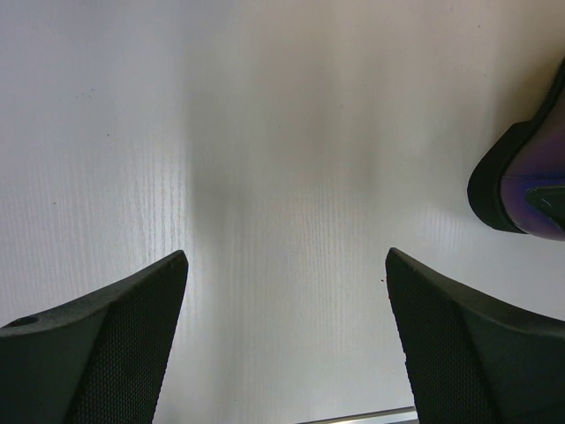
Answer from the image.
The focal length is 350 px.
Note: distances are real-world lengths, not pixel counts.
direct distance point (530, 389)–point (477, 168): 0.284 metres.
distant one of point (530, 389), point (477, 168): Point (477, 168).
spatial distance point (119, 42) to point (464, 253): 0.331 metres.
point (16, 130) depth (from camera): 0.236 metres.
point (119, 42) range from camera: 0.242 metres.
